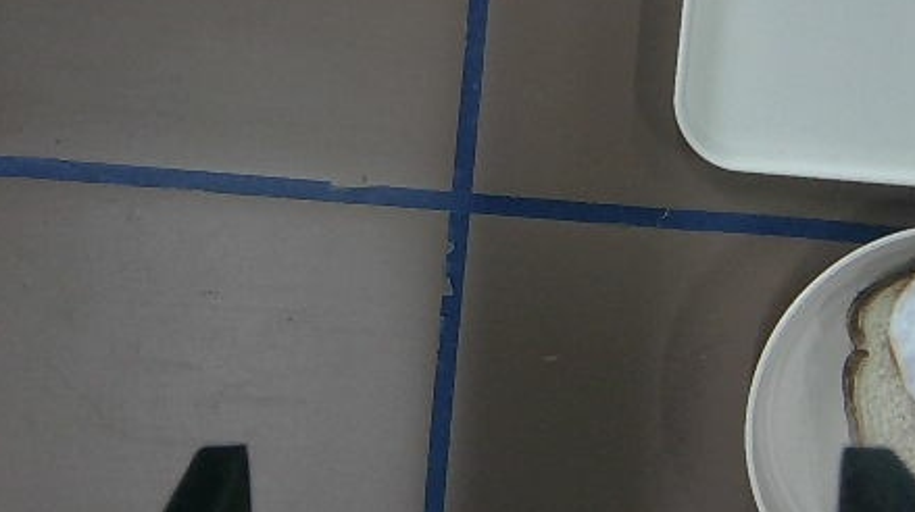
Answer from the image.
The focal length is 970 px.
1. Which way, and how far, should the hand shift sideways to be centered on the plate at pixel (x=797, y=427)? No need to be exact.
That's 150 mm right.
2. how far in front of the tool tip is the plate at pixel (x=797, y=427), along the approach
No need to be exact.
303 mm from the fingertips.
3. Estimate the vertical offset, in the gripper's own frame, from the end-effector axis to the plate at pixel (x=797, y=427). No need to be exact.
Move 126 mm down.
